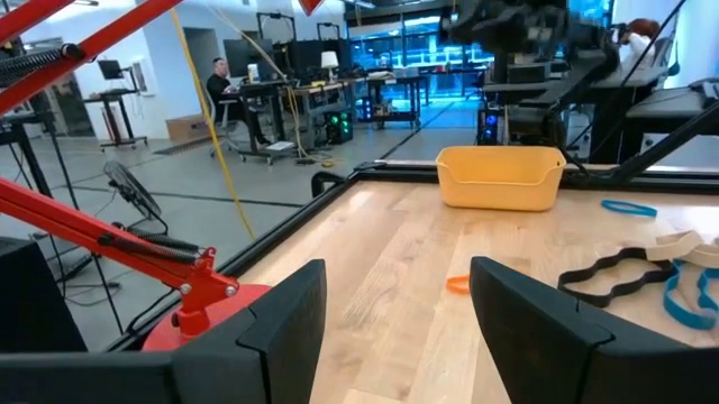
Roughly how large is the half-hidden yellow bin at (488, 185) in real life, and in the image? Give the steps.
Real size: about 18.4 cm
Opposite edges: (439, 178), (561, 178)
Apparent size = 561 - 439 = 122 px
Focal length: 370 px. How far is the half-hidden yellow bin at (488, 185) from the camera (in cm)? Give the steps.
Depth = focal length * real size / apparent size = 370 * 18.4 / 122 = 55.8 cm
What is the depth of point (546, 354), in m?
0.07
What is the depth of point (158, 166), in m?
4.80
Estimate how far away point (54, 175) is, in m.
3.73
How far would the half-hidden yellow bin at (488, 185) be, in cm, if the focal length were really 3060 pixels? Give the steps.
Depth = focal length * real size / apparent size = 3060 * 18.4 / 122 = 461.5 cm
